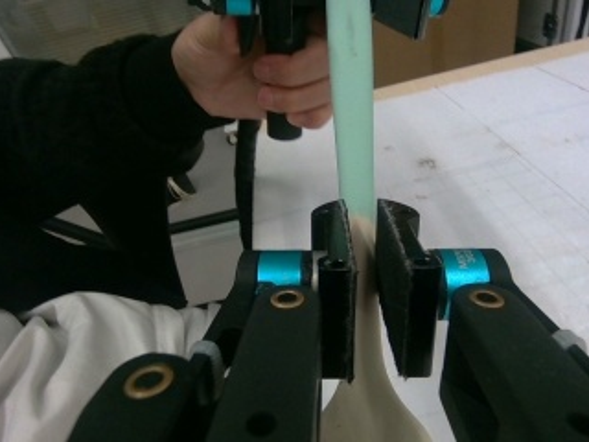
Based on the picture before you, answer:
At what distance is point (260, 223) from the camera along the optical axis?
359 mm

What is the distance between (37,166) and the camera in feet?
1.19

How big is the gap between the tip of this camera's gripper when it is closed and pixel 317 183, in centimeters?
28.5

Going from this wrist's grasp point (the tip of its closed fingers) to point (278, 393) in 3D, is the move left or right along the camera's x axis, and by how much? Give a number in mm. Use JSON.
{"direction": "left", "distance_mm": 18}

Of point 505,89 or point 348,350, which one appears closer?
point 348,350

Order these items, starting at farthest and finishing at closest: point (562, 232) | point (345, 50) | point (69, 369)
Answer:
point (69, 369) > point (562, 232) > point (345, 50)

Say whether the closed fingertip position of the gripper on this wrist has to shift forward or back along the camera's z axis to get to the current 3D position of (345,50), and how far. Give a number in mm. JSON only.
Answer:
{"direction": "back", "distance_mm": 19}

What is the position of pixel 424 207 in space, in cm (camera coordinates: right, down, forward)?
(10.6, -1.1, 32.1)

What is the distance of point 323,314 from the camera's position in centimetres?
7.9

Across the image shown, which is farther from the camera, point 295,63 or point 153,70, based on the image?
point 153,70

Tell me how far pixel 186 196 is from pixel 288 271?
1.84 metres

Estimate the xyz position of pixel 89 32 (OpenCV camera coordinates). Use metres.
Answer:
(-1.216, -1.123, 2.440)

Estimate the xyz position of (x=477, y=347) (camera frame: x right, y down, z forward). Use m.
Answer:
(0.028, 0.019, 0.059)

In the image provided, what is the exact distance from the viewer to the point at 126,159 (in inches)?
14.75

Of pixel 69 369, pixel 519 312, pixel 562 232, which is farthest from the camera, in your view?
pixel 69 369

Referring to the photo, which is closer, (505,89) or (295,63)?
(295,63)

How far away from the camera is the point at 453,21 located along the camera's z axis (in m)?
1.69

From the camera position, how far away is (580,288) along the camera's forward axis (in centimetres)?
22.4

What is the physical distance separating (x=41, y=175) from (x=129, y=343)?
171 millimetres

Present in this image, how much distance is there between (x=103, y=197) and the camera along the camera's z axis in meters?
0.46

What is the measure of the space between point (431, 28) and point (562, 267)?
1.74 m

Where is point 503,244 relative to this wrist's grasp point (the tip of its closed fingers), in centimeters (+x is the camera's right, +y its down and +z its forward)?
(12.9, 0.7, 15.6)

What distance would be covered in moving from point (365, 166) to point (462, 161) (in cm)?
30.1

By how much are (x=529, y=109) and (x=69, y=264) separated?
0.49m

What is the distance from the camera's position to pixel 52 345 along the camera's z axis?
300 millimetres

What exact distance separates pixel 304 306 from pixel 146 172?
1.225 feet

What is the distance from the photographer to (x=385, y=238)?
0.298ft
